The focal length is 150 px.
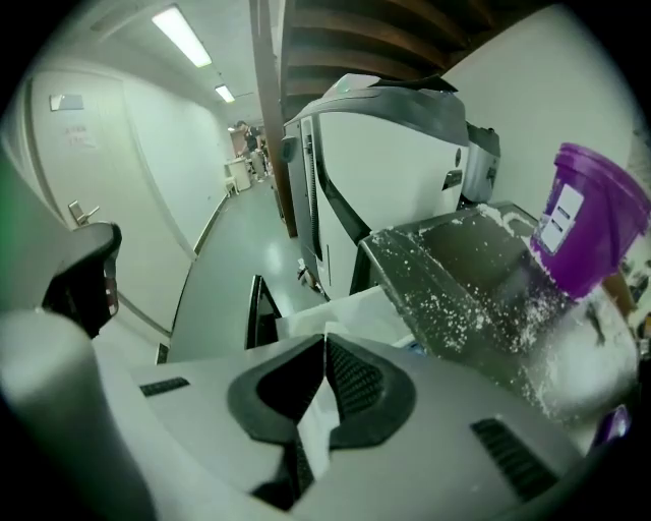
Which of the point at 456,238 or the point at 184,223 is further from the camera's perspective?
the point at 184,223

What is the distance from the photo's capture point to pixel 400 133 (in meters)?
0.235

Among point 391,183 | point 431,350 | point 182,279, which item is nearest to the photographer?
point 431,350

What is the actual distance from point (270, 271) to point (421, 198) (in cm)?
127.8

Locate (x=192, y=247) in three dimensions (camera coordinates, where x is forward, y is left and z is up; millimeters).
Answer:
(1648, 1733, 137)

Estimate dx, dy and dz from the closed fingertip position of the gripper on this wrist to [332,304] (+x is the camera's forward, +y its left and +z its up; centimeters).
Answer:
(4.9, -1.4, 0.5)

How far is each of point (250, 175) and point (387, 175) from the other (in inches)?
178.86

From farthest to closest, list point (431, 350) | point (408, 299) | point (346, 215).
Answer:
1. point (346, 215)
2. point (408, 299)
3. point (431, 350)

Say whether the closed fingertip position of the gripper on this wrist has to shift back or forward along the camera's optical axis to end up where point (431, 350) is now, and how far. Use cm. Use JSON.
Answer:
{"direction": "back", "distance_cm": 3.1}

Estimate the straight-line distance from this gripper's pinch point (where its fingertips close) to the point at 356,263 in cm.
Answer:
10.7

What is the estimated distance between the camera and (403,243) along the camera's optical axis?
0.490 feet

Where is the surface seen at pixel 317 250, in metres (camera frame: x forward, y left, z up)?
(0.664, 0.032, 0.032)

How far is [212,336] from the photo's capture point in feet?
3.028

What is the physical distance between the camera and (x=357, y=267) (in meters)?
0.192

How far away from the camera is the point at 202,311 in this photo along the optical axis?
1.082 meters

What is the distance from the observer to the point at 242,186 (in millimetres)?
3478

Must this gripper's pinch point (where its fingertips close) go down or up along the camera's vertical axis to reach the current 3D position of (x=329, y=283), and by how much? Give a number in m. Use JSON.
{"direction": "down", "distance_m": 0.066}

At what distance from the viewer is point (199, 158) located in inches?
79.72

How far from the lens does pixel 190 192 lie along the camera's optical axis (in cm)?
174.4

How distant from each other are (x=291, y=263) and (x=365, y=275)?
4.050ft

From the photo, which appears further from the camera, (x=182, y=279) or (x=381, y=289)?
(x=182, y=279)

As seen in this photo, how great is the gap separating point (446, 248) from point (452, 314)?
0.082 m

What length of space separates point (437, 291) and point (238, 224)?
2491 mm

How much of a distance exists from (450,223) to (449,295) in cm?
13.1

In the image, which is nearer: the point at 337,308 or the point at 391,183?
the point at 337,308

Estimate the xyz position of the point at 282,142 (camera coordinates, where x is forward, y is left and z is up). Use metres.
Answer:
(0.501, 0.165, 0.445)

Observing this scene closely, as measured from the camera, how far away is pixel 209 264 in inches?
60.33
